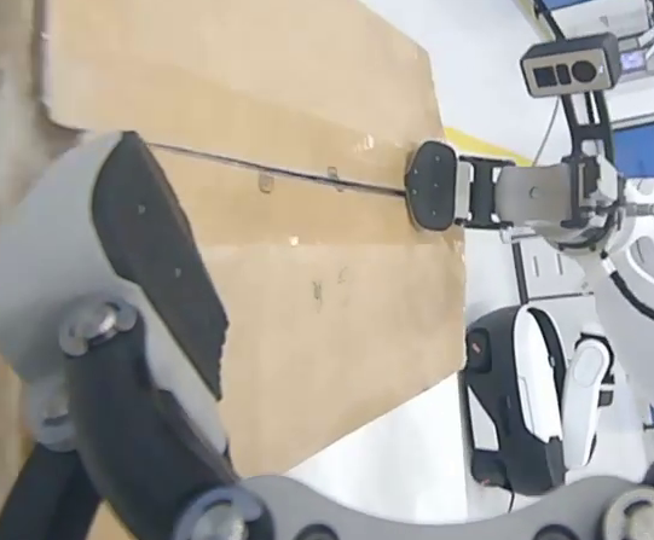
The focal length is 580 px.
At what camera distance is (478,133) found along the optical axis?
297.6 cm

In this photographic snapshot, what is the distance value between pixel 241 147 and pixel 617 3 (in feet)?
17.43

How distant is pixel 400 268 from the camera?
357 millimetres

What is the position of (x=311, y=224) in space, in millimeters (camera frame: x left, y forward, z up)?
(7, 279, 21)

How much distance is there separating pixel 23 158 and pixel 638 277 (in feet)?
1.35

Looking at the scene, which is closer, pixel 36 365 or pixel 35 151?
pixel 36 365

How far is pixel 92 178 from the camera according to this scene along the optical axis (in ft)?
0.32

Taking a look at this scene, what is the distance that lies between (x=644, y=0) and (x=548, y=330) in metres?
3.52

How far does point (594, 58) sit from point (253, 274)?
271 mm

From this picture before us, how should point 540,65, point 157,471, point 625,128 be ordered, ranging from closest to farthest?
point 157,471, point 540,65, point 625,128

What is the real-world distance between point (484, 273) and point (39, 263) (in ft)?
8.97

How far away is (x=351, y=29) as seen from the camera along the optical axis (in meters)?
0.33

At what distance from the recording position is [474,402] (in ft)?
7.62

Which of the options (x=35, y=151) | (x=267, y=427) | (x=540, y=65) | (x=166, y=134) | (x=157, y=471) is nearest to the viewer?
(x=157, y=471)

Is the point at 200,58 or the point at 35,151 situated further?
the point at 200,58

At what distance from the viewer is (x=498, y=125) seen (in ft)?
10.86

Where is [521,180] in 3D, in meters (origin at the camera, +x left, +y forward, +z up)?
(-0.129, 0.371, 0.057)

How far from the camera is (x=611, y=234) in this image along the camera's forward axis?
1.307 feet

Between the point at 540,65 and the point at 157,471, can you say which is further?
the point at 540,65

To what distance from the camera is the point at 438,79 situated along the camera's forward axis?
8.433 feet

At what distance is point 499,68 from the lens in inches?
137.93

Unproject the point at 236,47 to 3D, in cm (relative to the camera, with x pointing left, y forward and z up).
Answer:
(3.9, 24.0, 9.3)

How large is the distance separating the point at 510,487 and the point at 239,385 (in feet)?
7.65
